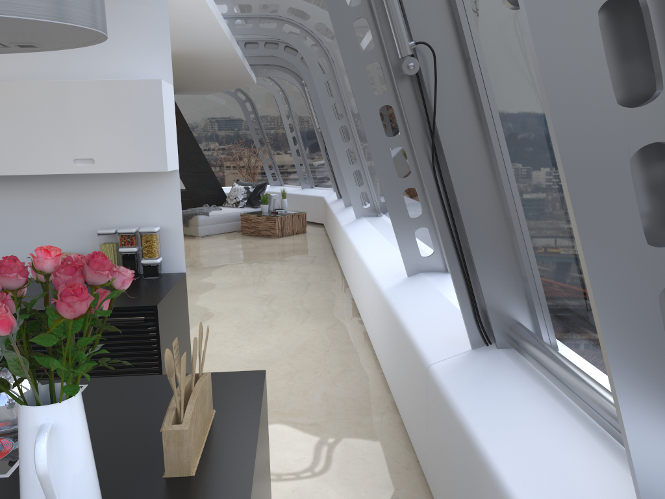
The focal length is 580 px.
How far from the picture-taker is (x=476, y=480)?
1.95 metres

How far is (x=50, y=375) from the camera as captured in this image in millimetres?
1188

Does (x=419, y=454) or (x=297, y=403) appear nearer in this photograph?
(x=419, y=454)

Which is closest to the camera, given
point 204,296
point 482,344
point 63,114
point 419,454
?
point 482,344

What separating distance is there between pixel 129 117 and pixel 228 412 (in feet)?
6.97

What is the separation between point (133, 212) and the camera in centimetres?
367

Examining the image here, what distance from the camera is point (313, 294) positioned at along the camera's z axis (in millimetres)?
6536

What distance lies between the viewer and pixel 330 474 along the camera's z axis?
115 inches

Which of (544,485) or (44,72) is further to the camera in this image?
(44,72)

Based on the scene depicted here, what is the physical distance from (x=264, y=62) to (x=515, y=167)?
852 cm

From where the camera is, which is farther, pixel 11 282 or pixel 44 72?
pixel 44 72

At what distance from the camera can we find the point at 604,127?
1148 mm

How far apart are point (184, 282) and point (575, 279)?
247 cm

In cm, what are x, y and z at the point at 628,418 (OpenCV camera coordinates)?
(65, 37, 126)

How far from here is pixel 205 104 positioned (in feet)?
44.7

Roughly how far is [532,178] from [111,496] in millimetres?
1702

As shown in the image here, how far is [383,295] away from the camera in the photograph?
3.99 meters

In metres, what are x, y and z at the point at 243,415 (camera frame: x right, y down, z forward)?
(-0.27, 0.49, 1.71)

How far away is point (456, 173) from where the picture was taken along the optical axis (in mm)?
2424

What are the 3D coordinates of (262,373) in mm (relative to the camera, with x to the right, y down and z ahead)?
(-246, 436, 2031)

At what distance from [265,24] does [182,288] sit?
5069 mm

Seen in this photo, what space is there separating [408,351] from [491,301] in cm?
71

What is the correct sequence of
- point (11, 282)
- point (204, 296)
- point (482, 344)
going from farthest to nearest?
point (204, 296)
point (482, 344)
point (11, 282)
